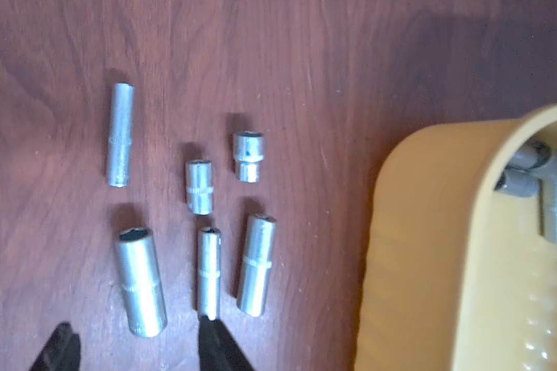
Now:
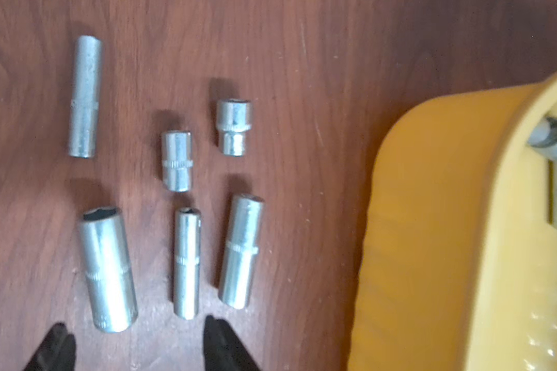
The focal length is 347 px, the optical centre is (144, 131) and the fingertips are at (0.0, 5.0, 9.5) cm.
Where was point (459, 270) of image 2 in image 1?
[447, 283]
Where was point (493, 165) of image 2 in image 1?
[473, 193]
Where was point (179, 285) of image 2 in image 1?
[202, 295]
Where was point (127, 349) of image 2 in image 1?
[157, 351]
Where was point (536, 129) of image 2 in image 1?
[515, 158]
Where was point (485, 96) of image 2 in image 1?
[471, 127]
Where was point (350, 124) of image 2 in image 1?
[352, 150]
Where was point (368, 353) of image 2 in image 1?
[372, 356]
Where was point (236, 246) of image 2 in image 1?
[252, 261]
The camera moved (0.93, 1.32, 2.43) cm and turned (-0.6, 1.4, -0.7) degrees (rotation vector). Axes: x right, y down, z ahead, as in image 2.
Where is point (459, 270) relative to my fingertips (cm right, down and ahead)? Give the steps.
Match in image 1: (447, 283)
Lens distortion: small
With the camera's turn undone = (447, 283) rotated by (0.6, -1.4, 0.7) degrees = (429, 279)
Shift in x = 429 − 459 = -30 px
Pixels from centre = 429 − 144 = 285 px
Depth = (focal length × move right − pixels from centre × move ahead) ÷ shift = (347 × 0.93 − 285 × 2.43) ÷ (-30) = (322.71 − 692.55) ÷ (-30) = -369.84 ÷ (-30) = 12.3 cm
Right of the camera ≈ 11.2 cm
Down from the camera ≈ 4.6 cm
Offset = (right, down, depth) − fingertips = (11.2, 4.6, 12.3) − (0.0, 5.0, 9.5) = (11.2, -0.4, 2.8) cm
Would closing now pinch that exact spot? no
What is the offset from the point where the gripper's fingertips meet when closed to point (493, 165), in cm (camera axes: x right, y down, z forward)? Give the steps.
Match in image 1: (473, 193)
Lens distortion: small
With the camera's turn undone = (473, 193) rotated by (0.6, -1.4, 0.7) degrees = (456, 192)
Shift in x = 456 − 493 = -37 px
Pixels from centre = 456 − 144 = 312 px
Depth = (focal length × move right − pixels from centre × move ahead) ÷ shift = (347 × 0.93 − 312 × 2.43) ÷ (-37) = (322.71 − 758.16) ÷ (-37) = -435.45 ÷ (-37) = 11.8 cm
Right of the camera = (x − centre x) × depth ÷ focal length = (493 − 144) × 11.8 ÷ 347 = 11.9 cm
Down from the camera = (y − centre y) × depth ÷ focal length = (165 − 131) × 11.8 ÷ 347 = 1.2 cm
Offset = (right, down, depth) − fingertips = (11.9, 1.2, 11.8) − (0.0, 5.0, 9.5) = (11.9, -3.8, 2.3) cm
Would closing now pinch that exact spot? no
